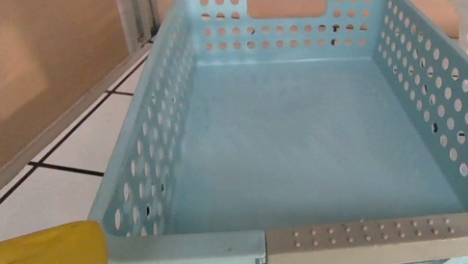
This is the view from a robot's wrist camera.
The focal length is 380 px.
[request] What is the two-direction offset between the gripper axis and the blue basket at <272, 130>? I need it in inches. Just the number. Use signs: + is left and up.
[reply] (0.6, -3.3)
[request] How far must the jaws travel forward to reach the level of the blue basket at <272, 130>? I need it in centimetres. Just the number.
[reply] 19.8
